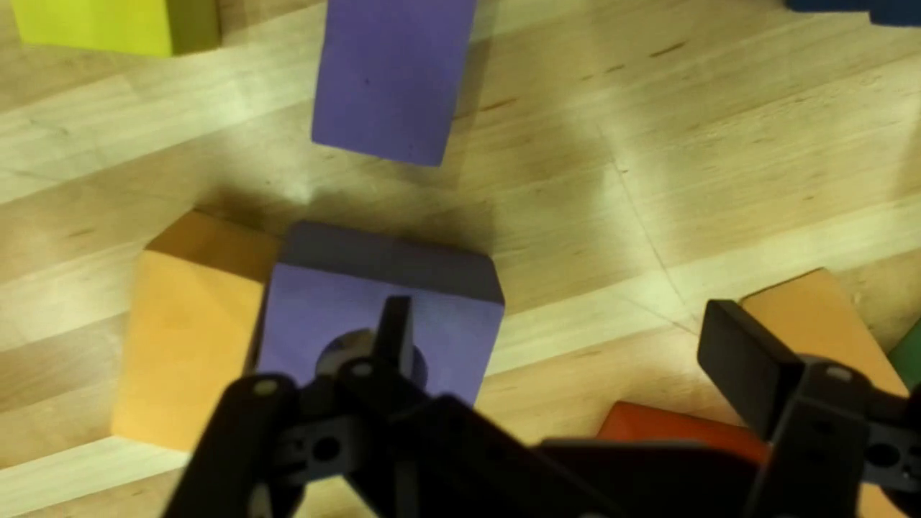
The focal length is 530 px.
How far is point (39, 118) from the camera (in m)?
0.175
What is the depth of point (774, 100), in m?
0.188
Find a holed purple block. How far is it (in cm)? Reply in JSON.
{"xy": [345, 298], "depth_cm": 17.1}
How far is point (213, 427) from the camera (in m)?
0.094
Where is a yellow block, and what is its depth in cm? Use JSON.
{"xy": [109, 25], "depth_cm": 13.2}
